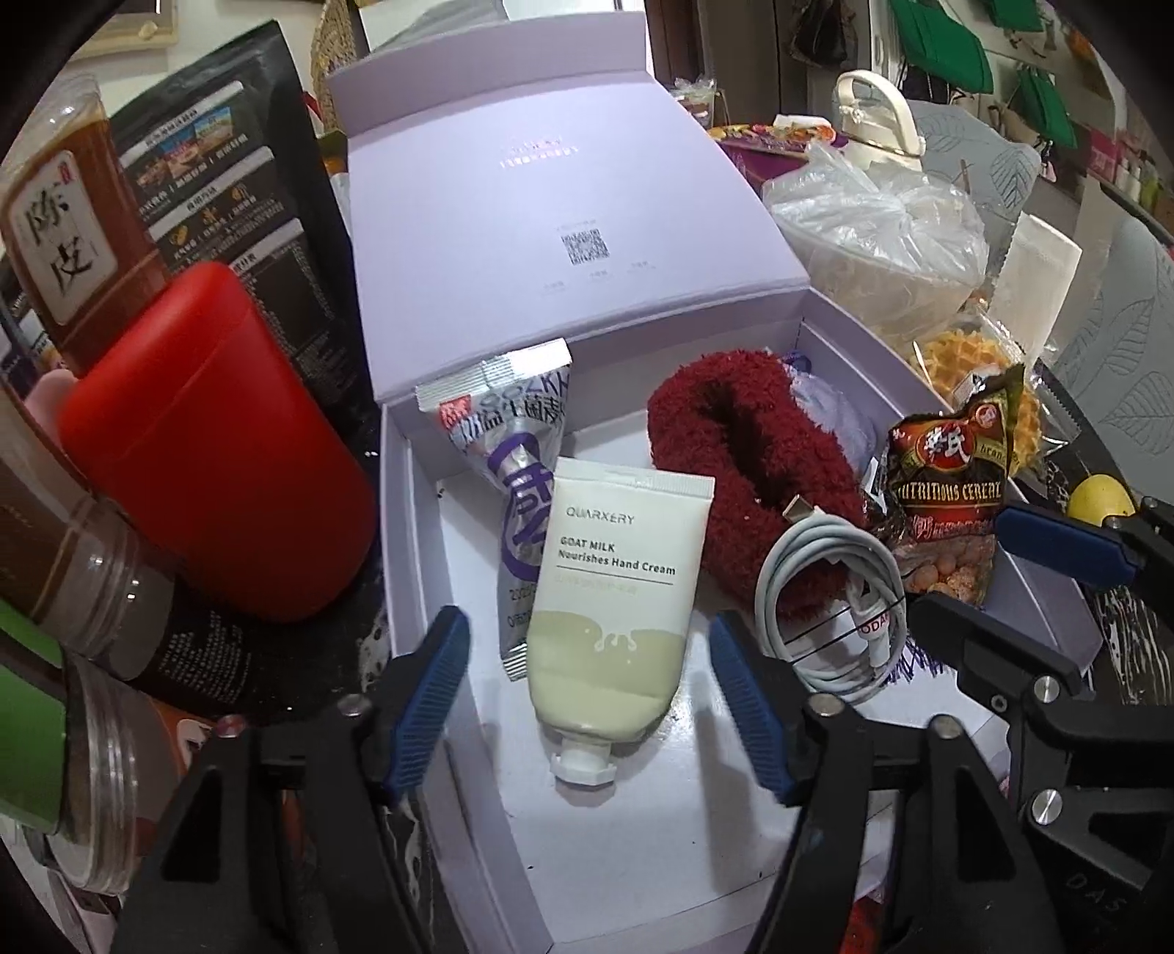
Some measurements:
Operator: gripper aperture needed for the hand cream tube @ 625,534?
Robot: About 48mm.
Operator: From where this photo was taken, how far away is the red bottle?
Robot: About 126mm.
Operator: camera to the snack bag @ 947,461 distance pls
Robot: About 114mm.
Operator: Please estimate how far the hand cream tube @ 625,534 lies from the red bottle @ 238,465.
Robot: About 139mm.
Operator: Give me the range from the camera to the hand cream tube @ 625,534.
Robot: About 139mm.
